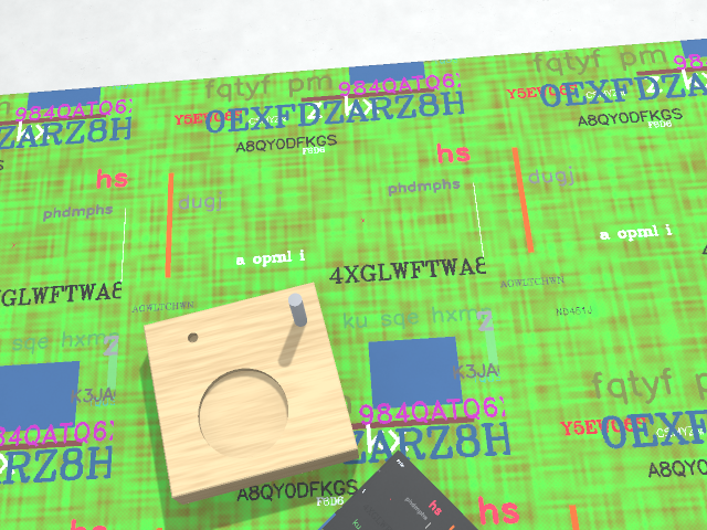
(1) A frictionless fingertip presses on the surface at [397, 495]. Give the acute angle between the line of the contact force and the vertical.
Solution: 0°
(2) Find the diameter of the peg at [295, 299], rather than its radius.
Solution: 0.5 cm
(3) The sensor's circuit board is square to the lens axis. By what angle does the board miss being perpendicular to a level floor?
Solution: 66°
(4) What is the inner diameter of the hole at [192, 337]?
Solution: 0.4 cm
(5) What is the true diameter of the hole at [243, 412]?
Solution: 3.6 cm
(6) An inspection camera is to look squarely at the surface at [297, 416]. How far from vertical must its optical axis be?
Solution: 0°
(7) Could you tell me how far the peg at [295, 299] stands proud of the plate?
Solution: 2.4 cm
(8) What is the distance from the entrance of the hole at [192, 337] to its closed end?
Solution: 0.4 cm
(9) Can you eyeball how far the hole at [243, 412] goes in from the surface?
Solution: 0.3 cm
